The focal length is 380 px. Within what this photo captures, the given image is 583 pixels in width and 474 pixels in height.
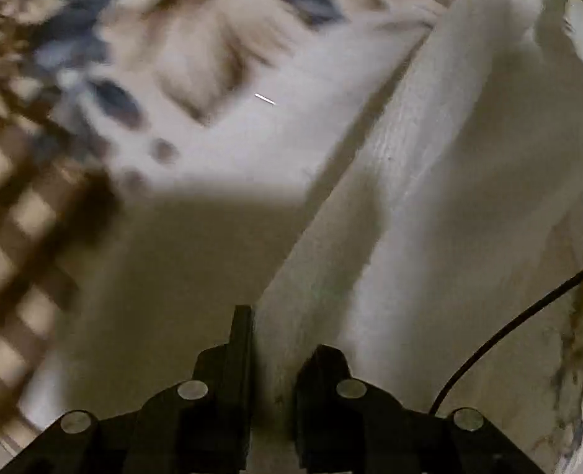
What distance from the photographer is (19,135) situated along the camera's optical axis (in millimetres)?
124

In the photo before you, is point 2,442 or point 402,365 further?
point 402,365

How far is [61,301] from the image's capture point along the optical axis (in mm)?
129

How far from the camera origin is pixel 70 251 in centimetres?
13.3

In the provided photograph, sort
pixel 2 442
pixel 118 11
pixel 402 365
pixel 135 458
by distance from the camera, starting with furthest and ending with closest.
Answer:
pixel 402 365 > pixel 118 11 > pixel 2 442 > pixel 135 458

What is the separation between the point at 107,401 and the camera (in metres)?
0.132

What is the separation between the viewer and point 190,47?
15.9 centimetres

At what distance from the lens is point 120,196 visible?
14.3 centimetres

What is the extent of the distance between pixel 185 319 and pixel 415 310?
0.113 metres

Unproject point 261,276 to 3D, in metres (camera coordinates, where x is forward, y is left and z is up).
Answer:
(0.164, 0.013, -0.017)

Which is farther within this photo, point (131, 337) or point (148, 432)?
point (131, 337)

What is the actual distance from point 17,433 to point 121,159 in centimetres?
12.8

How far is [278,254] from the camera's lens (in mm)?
168

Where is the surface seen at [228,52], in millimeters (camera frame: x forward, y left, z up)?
(167, 29, 89)

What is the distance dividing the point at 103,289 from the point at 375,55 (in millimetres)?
191

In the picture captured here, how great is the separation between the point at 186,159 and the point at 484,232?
0.166 meters

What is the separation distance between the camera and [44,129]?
5.08 inches

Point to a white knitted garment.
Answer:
(449,179)

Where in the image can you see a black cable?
[542, 297]
